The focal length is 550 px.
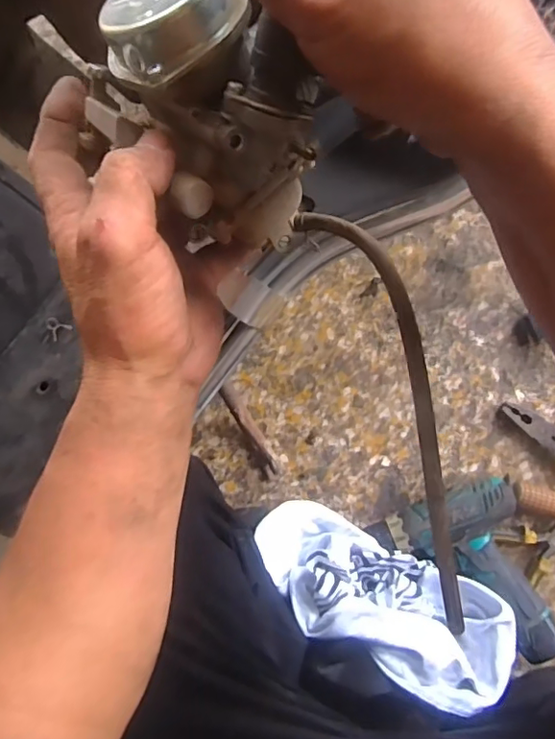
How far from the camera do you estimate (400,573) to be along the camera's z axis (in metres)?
0.61

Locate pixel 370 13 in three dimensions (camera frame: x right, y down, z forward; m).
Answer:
(0.028, -0.107, 0.164)

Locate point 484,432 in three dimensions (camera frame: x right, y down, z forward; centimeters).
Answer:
(25.2, 7.7, 66.4)

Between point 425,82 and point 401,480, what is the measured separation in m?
0.55

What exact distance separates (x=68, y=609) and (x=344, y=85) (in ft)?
0.78

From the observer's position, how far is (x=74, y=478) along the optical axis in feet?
0.78

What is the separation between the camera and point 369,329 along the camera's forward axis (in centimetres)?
67.9

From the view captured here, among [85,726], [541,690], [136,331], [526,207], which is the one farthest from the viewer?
[541,690]

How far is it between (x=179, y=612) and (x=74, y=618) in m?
0.09

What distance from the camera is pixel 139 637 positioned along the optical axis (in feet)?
0.85

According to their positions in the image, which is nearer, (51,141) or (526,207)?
(526,207)

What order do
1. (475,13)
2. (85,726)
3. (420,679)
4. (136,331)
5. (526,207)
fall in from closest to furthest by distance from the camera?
(475,13), (526,207), (136,331), (85,726), (420,679)

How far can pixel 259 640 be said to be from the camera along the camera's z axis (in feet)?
1.22

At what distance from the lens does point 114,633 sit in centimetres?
25.1

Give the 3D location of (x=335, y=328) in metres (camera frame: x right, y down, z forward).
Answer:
(0.073, -0.051, 0.685)

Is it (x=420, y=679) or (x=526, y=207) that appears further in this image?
(x=420, y=679)

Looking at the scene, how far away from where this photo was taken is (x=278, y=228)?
11.15 inches

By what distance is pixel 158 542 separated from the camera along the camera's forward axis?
260mm

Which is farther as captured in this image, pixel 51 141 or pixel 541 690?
pixel 541 690

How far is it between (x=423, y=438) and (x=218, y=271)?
14.1 centimetres

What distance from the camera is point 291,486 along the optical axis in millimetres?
668

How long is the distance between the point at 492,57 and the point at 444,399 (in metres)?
0.54

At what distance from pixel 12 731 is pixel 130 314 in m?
0.19
